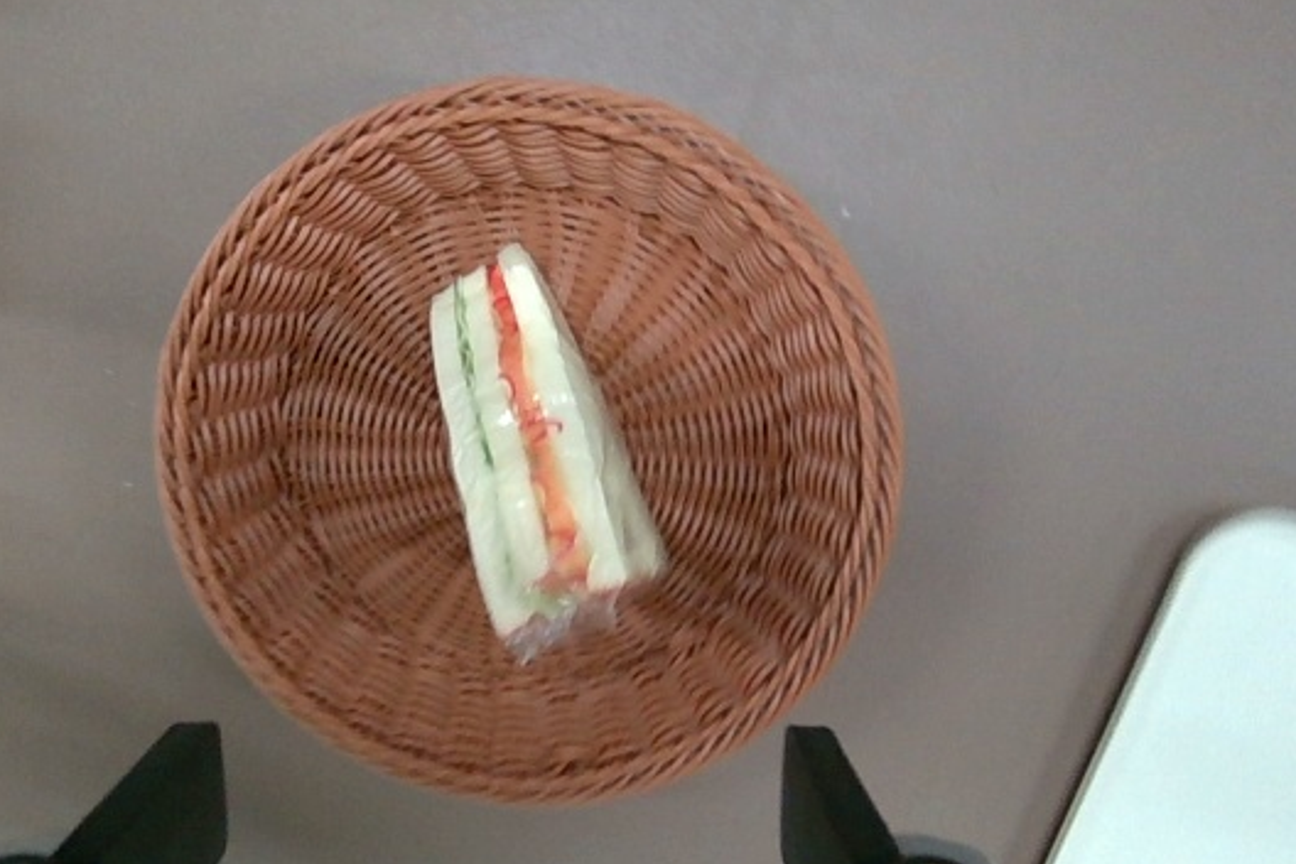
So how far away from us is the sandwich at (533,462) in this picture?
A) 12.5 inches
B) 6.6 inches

A

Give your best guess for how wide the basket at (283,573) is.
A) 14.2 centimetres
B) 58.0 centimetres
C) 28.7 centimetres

C

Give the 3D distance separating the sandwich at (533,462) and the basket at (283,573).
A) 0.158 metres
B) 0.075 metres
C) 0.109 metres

A

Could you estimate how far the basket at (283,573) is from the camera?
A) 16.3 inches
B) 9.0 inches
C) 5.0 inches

A

